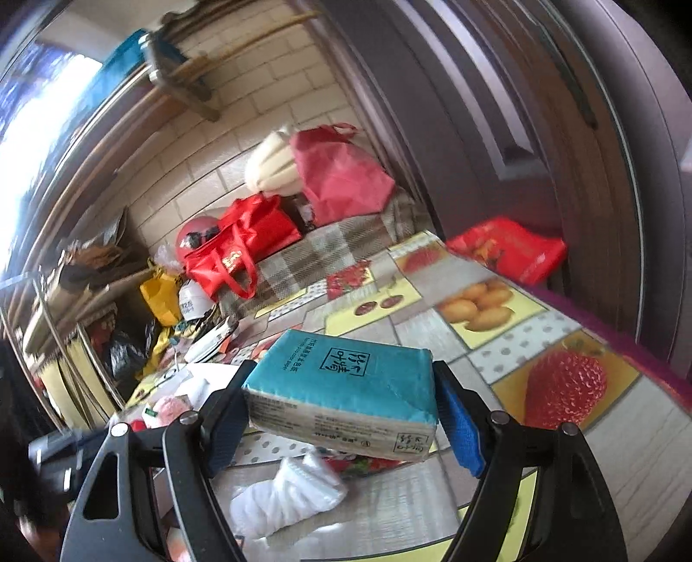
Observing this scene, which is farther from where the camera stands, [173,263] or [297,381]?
[173,263]

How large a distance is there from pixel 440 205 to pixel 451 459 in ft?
2.35

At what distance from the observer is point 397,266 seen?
0.54m

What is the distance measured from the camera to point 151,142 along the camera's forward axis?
3.059ft

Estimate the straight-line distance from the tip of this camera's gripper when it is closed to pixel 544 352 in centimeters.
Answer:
16.7

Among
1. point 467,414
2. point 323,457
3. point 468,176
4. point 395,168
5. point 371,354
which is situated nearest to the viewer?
point 467,414

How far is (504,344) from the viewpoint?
0.676ft

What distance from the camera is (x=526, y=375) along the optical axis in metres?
0.16

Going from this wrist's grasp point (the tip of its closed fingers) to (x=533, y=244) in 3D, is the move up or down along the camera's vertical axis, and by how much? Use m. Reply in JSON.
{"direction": "up", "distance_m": 0.152}

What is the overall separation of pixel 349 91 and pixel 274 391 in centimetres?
104.9

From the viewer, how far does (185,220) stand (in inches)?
42.02

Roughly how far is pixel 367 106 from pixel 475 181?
0.43 metres

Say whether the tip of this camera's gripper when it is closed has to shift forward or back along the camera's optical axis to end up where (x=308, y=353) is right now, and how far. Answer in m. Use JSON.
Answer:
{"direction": "back", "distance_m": 0.021}

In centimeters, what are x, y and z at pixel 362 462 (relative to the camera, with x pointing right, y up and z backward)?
(1.5, -13.0, -17.4)

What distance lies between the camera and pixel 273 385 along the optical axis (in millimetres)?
90

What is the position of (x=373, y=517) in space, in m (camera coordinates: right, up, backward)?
(0.019, -0.144, -0.125)

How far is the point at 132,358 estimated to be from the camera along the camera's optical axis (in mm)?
862

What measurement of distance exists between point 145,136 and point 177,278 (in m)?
0.75

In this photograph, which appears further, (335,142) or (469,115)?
(335,142)

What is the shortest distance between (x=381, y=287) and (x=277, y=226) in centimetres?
45.4

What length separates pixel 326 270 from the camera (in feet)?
2.62

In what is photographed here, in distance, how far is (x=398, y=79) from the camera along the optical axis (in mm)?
603

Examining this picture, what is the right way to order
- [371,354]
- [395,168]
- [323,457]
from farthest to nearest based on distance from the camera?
[395,168], [323,457], [371,354]

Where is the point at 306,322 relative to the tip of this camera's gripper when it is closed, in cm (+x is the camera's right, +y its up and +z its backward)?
(-7.1, -2.0, -37.3)

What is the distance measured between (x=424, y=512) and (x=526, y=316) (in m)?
0.20

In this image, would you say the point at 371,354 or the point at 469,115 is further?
the point at 469,115

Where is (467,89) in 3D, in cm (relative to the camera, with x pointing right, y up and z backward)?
(32.1, 52.5, -48.3)
